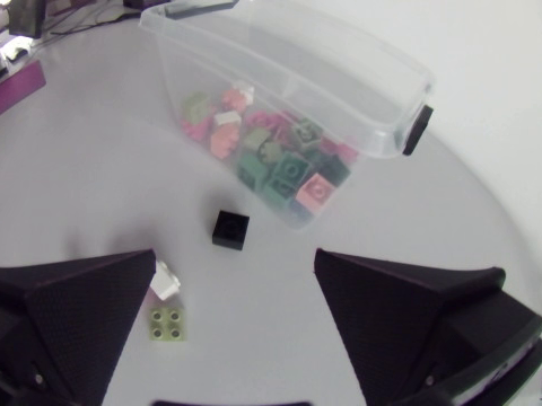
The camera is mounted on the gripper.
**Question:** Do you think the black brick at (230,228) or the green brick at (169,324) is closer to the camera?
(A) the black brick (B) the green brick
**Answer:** B

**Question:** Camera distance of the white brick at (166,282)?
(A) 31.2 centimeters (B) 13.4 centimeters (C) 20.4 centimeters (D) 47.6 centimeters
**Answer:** C

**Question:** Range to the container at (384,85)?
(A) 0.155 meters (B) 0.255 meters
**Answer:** B

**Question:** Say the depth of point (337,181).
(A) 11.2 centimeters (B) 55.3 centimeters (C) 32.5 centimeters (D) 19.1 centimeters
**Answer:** D

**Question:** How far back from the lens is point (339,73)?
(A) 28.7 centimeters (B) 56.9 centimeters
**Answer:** A

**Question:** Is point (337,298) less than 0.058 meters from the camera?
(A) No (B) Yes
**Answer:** A

